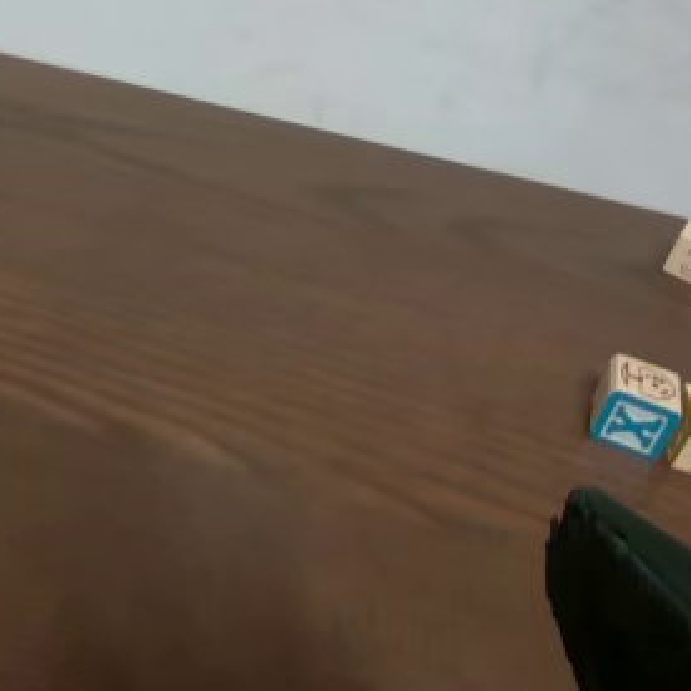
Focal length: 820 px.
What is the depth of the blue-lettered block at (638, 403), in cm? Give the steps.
Real span ~ 4.0 cm
Endpoints: (623, 449), (651, 365)
Span in pixels = sqrt((651 - 623)**2 + (449 - 365)**2) = 89 px
Depth = focal length * real span / span in pixels = 820 * 4.0 / 89 = 36.9 cm
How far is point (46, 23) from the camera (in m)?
0.624
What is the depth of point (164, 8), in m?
0.600
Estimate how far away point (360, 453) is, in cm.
34.2
